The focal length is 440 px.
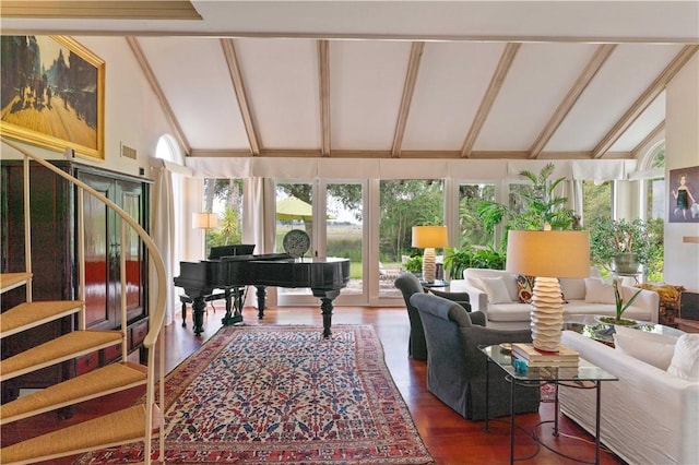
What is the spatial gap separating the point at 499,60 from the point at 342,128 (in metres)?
2.48

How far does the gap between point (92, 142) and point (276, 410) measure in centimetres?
327

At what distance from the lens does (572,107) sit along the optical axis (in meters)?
6.48

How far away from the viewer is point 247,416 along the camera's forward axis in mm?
3270

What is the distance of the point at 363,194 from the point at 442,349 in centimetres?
458

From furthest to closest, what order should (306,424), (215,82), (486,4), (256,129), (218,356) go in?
(256,129), (215,82), (218,356), (306,424), (486,4)

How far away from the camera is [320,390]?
3760mm

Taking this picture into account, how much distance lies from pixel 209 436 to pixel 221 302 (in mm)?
4831

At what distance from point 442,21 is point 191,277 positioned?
13.4ft

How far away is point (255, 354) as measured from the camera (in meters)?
4.77

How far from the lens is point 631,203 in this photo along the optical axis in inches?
306

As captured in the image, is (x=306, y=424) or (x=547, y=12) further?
(x=306, y=424)

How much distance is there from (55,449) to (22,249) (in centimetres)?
182

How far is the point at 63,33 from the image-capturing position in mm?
3053

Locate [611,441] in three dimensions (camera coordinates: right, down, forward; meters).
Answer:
(1.61, 1.29, 2.73)

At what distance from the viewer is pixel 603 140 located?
288 inches

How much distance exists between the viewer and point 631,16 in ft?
8.82

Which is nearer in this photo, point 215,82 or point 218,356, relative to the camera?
point 218,356

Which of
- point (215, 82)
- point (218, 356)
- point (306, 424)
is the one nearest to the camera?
point (306, 424)

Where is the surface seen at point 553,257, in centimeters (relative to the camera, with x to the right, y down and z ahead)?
(118, 14, 257)

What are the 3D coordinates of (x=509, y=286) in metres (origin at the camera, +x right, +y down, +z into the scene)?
(2.01, 0.68, 5.57)

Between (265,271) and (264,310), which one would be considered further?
(264,310)

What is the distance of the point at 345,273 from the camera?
5445mm
